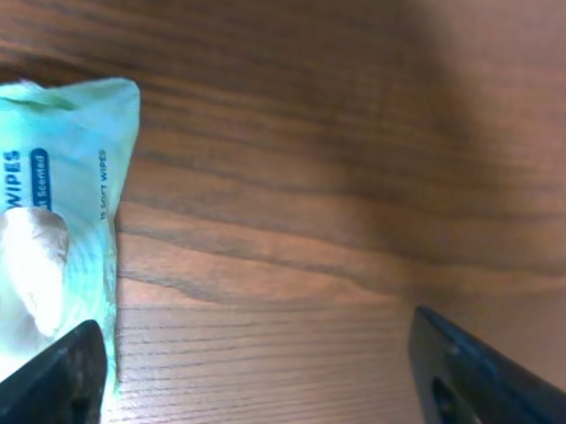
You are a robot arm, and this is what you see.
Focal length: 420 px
1. Relative to my fingertips, how far to the side is the teal packet?
6.9 centimeters to the left.
2. Robot self-check: advance 2.7 centimeters in gripper direction; still short of the teal packet?
Yes.
3. For pointing straight at the teal packet, is the needed shift up or down in the camera frame?
Up.
